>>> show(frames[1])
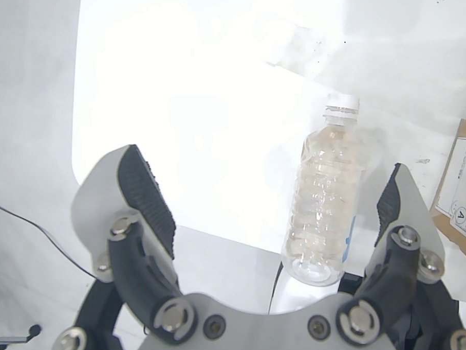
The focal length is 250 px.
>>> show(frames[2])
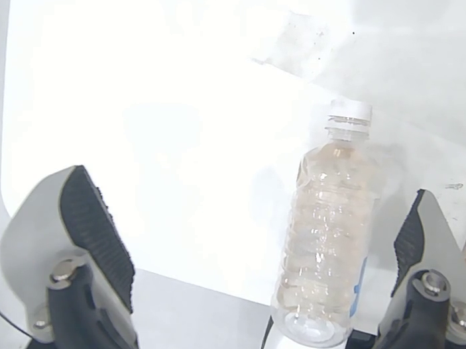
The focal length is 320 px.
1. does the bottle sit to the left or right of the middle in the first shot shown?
Right.
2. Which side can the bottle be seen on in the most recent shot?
Right.
